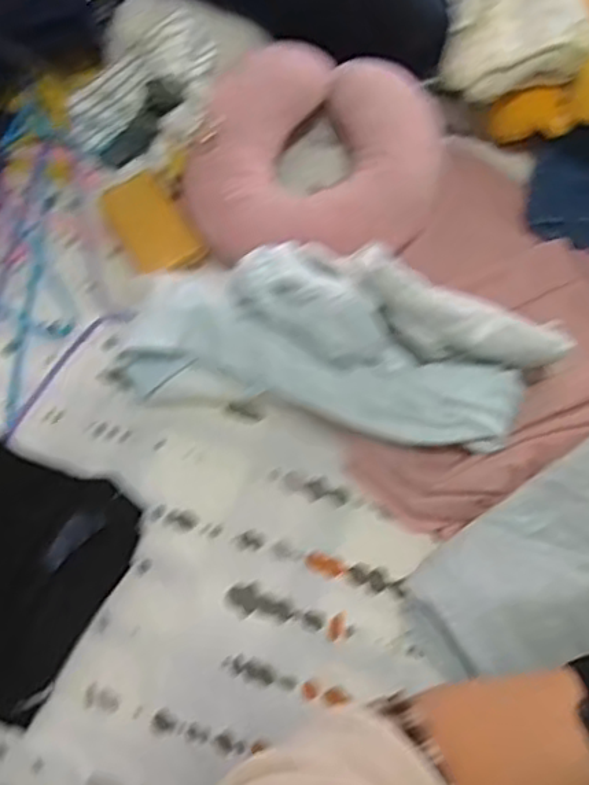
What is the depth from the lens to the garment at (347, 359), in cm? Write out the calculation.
Edge pixels: (149, 285), (559, 359)
True span across the view ≈ 39.5 cm
Apparent span = sqrt((559 - 149)^2 + (359 - 285)^2) = 417 px
Focal length ≈ 780 px
Depth = focal length * true span / apparent span = 780 * 39.5 / 417 = 73.9 cm
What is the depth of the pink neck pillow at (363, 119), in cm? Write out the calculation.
Edge pixels: (190, 152), (445, 152)
True span across the view ≈ 27.5 cm
Apparent span = 445 - 190 = 255 px
Depth = focal length * true span / apparent span = 780 * 27.5 / 255 = 84.1 cm
